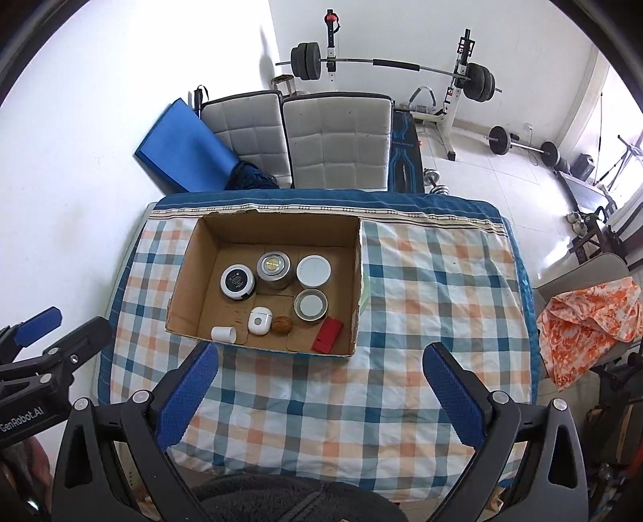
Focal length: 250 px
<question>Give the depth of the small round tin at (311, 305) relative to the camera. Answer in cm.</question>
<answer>approximately 46.8 centimeters</answer>
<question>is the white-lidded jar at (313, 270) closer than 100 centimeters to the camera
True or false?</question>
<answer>true</answer>
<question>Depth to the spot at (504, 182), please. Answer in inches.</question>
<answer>approximately 61.0 inches</answer>
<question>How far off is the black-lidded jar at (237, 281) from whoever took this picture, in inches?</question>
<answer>approximately 19.5 inches</answer>
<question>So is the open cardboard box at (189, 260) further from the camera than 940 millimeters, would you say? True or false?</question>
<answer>false</answer>
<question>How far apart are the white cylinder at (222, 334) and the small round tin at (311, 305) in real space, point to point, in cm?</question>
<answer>approximately 18.2 centimeters</answer>
